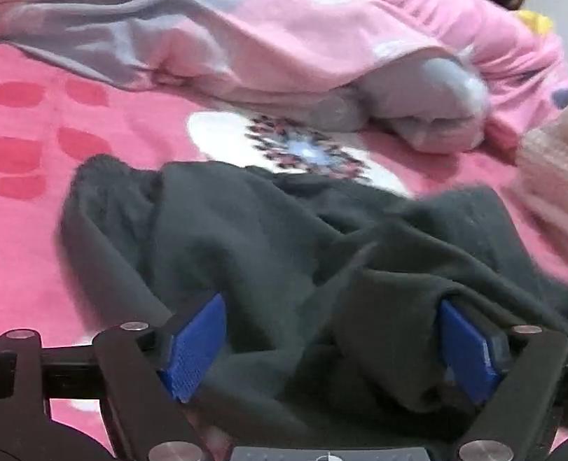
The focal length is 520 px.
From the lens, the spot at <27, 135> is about 33 cm away.
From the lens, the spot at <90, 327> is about 21 cm away.
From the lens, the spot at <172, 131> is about 43 cm away.
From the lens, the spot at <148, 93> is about 47 cm away.
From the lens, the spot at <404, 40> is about 53 cm away.
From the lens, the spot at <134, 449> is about 7 cm away.
